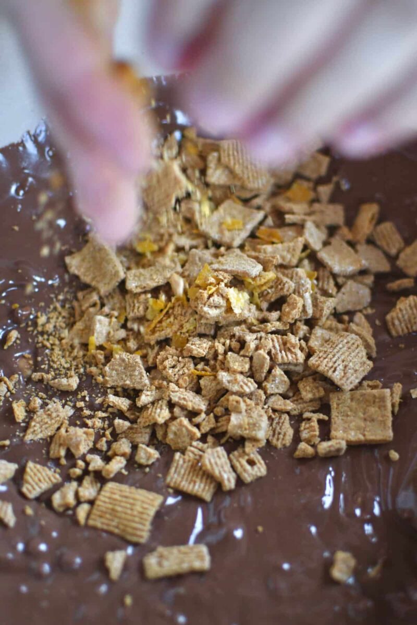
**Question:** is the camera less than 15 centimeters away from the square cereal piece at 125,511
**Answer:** No

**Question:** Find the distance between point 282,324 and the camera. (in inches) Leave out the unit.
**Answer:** 12.7

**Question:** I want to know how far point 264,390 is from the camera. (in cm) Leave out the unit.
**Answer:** 31.1

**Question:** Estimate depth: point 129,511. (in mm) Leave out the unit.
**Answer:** 284

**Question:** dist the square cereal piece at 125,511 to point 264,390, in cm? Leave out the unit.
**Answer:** 6.4

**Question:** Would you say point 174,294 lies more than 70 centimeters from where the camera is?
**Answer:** No

